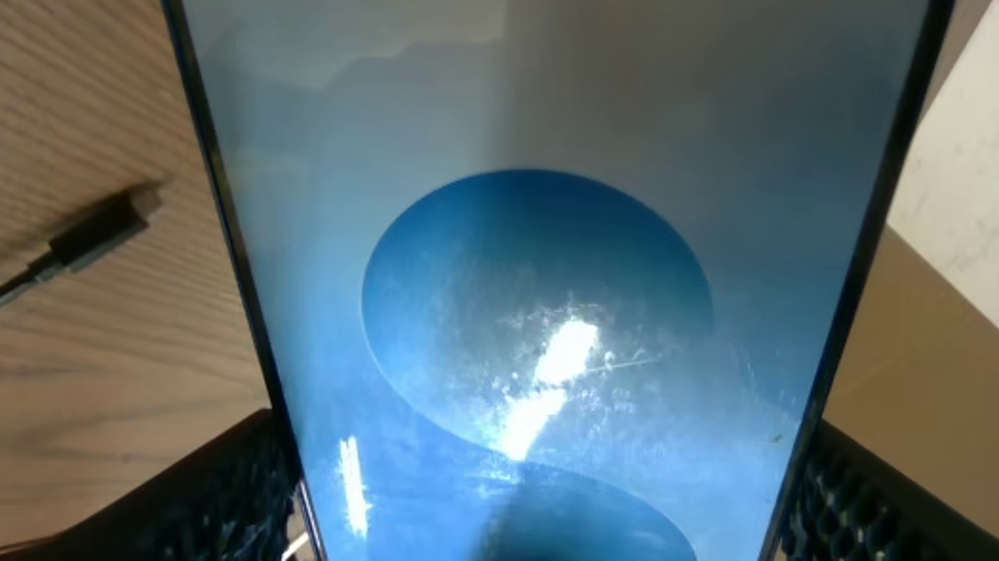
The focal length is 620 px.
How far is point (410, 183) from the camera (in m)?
0.074
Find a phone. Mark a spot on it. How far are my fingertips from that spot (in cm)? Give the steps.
Where the fingertips would meet: pixel (538, 447), depth ≈ 9.5 cm
Phone: pixel (554, 94), depth ≈ 6.9 cm
Forward = object depth − fingertip depth = 6.9 − 9.5 = -2.6 cm
Right of the fingertips ≈ 0.2 cm
Down from the fingertips ≈ -4.9 cm
Total distance = √(forward² + right² + down²) = √((-2.6)² + 0.2² + (-4.9)²) = 5.6 cm
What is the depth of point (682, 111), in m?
0.069
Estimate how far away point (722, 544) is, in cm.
9.8
